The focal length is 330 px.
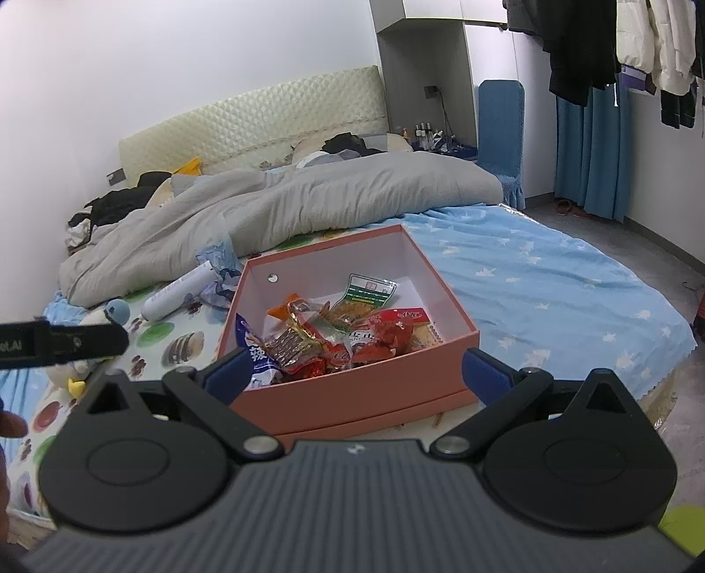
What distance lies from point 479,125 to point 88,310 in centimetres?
209.1

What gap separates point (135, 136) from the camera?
1.686m

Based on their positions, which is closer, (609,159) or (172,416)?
(172,416)

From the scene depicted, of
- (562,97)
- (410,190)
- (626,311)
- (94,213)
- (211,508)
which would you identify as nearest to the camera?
(211,508)

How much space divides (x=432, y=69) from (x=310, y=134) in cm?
95.4

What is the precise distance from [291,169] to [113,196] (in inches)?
42.47

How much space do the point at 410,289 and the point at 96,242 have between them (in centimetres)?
150.2

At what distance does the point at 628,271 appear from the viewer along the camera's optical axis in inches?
21.41

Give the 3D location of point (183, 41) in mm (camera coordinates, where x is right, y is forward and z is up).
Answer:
(-1152, 1537, 1534)

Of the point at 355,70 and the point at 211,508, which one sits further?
the point at 355,70

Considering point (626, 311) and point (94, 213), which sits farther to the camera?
point (94, 213)

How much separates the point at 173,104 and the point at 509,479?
7.853 ft

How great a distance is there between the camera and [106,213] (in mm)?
1365

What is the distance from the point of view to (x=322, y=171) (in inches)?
42.11

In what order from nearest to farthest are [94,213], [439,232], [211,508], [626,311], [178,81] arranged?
[211,508], [626,311], [439,232], [94,213], [178,81]

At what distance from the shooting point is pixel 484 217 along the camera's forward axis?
0.817 metres

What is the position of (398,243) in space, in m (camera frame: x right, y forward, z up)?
(0.078, 0.632, 0.055)

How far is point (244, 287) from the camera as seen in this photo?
0.553 meters

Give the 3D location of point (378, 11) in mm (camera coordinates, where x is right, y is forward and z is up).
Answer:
(128, 1563, 1625)

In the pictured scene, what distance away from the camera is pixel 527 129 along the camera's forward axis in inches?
71.38

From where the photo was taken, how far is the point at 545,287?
54.4 cm

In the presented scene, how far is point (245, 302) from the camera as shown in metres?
0.542

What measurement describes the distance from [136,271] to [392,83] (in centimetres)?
189.3
